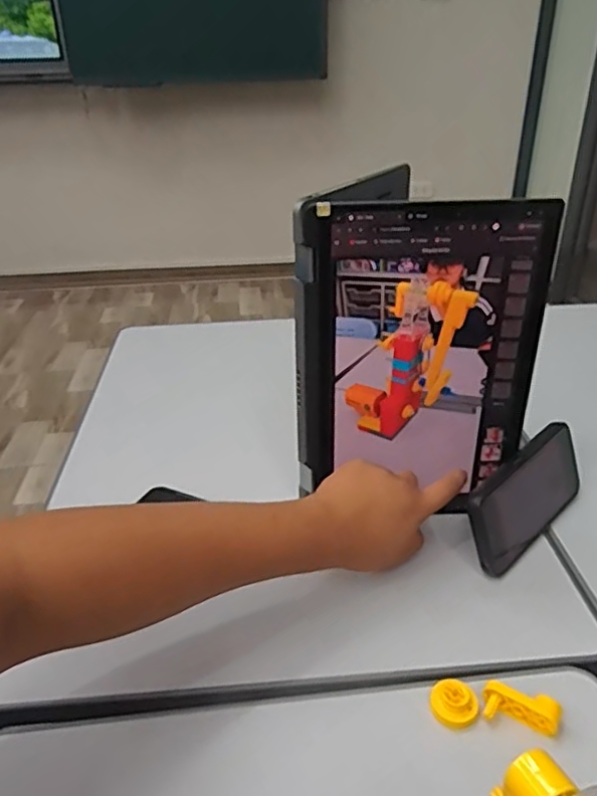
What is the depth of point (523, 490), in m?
0.577
